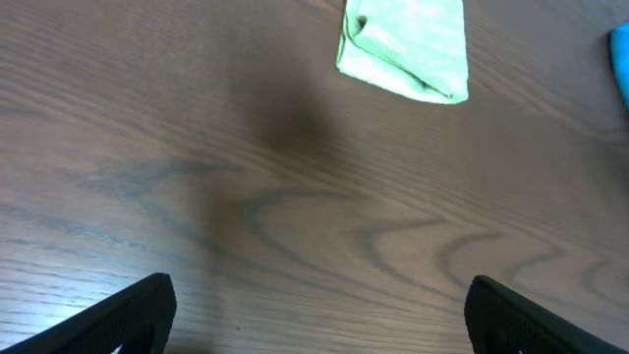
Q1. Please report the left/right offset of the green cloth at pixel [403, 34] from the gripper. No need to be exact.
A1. From here, 9 cm right.

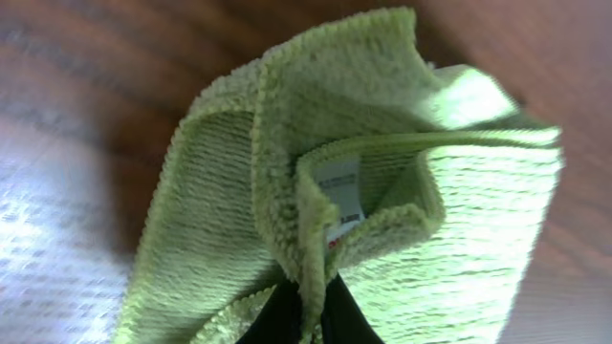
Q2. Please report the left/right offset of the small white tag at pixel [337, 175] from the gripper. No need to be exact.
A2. From here, 1 cm right.

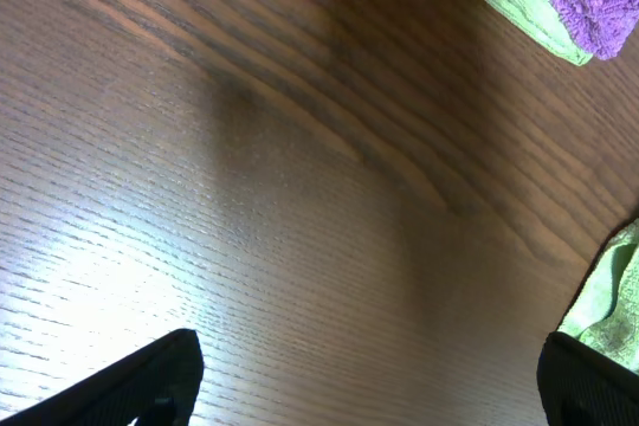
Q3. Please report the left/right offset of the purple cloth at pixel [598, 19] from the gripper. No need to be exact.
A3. From here, 11 cm right.

